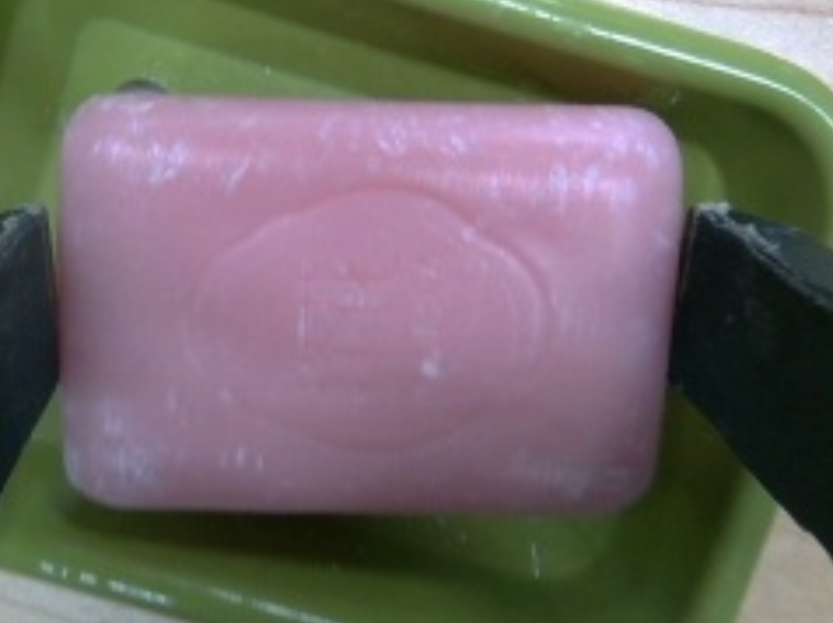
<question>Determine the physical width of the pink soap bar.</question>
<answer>Approximately 0.042 m.</answer>
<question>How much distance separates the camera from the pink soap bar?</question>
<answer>The pink soap bar sits about 0.076 m away.</answer>
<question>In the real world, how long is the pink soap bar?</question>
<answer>0.064 m or so.</answer>
